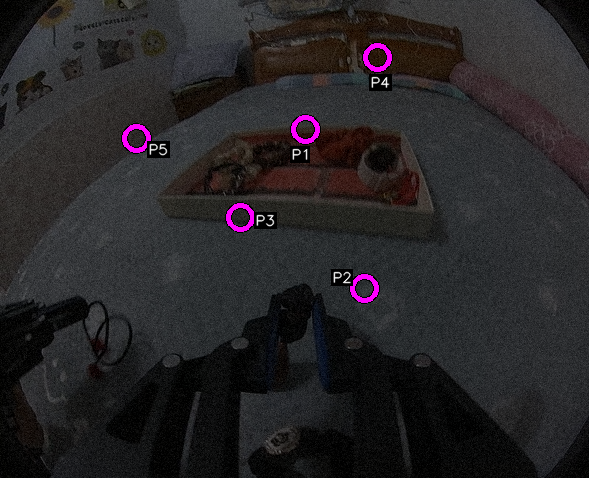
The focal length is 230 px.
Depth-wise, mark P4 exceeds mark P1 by 825 millimetres.
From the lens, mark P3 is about 243 millimetres away.
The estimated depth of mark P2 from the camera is 171 millimetres.
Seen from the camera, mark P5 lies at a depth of 1294 millimetres.
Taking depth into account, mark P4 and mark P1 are 1560 millimetres apart.
